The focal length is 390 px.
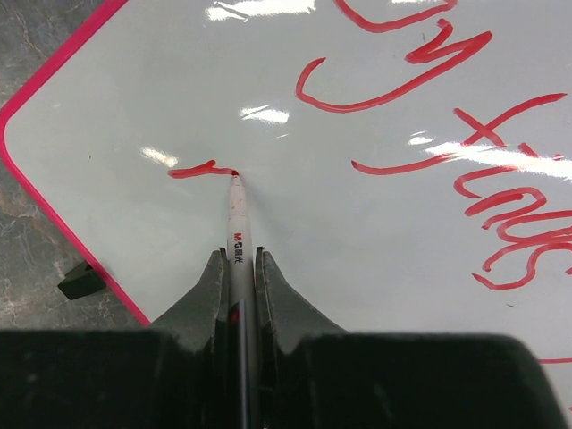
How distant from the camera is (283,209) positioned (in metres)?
0.190

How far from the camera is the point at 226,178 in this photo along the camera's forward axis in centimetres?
18.6

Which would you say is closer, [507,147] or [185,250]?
[507,147]

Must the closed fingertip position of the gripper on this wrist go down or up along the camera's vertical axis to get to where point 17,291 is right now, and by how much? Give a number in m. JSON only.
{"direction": "down", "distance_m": 0.031}

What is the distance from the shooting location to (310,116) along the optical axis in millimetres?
169

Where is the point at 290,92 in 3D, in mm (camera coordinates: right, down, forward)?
(1, -52, 165)

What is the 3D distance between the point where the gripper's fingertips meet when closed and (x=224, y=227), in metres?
0.054

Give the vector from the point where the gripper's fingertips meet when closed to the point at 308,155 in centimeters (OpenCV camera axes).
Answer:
(2.6, -4.4, 2.8)

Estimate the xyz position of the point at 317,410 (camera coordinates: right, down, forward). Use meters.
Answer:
(0.002, 0.016, 0.031)

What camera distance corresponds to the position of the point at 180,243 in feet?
0.679

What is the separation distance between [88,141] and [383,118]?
14.2cm

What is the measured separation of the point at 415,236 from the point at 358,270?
32 mm

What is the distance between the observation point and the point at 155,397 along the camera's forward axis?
0.101 feet

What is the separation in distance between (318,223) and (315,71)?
70 millimetres

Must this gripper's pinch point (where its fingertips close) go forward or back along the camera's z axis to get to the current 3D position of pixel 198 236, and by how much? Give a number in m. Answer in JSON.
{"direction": "forward", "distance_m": 0.054}

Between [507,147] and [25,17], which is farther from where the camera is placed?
[25,17]

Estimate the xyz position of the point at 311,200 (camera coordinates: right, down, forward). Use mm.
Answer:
(12, -7, 186)

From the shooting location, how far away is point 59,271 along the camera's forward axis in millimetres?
235

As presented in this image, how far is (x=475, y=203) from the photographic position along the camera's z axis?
17.7 centimetres

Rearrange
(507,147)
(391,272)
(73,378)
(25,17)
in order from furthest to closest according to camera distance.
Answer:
(25,17)
(391,272)
(507,147)
(73,378)

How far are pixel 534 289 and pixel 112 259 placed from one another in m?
0.221

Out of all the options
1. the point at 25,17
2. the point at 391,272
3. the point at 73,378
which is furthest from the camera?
the point at 25,17

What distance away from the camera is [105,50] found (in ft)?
0.543

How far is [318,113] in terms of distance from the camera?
0.167 m

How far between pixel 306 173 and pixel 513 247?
99 millimetres

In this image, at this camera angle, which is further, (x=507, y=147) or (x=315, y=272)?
(x=315, y=272)

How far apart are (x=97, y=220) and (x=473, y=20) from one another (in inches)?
7.80
